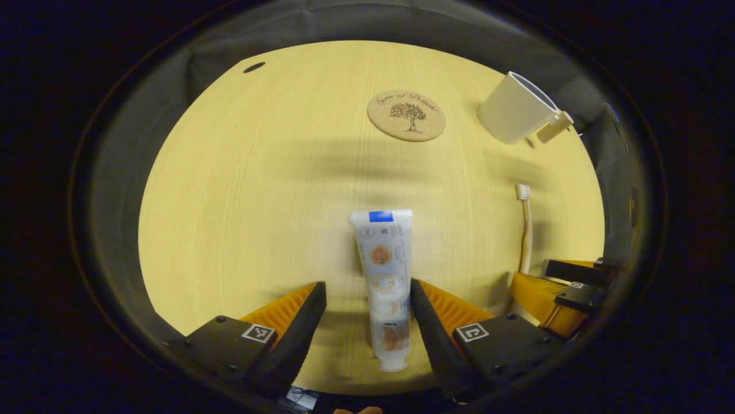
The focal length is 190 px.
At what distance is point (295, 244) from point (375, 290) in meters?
0.087

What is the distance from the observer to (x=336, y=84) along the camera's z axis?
0.214 m

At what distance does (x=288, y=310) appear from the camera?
0.095 m

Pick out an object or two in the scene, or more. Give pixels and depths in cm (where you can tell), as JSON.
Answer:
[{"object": "white toothpaste tube", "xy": [383, 282], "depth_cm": 12.6}, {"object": "wooden desktop", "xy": [259, 189], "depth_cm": 16.9}, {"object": "round cork coaster", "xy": [407, 114], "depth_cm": 20.4}, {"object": "toothbrush", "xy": [527, 244]}]

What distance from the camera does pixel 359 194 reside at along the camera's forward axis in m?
0.175

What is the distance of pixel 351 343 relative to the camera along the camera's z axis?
0.139m

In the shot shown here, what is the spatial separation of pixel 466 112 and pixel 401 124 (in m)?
0.128

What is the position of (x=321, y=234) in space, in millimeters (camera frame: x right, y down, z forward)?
(-43, 27, 163)

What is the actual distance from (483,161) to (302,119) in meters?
0.241

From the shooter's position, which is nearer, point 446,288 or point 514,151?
point 446,288

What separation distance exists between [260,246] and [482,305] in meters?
0.258

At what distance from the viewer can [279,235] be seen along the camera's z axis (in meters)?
0.160

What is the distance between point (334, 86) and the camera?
0.213 metres

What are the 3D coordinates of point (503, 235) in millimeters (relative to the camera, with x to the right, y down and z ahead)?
(165, 37, 175)

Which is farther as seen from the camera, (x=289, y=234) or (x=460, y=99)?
(x=460, y=99)

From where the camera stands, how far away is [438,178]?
18.5cm

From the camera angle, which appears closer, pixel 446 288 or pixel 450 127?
pixel 446 288

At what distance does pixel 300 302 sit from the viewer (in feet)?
0.361
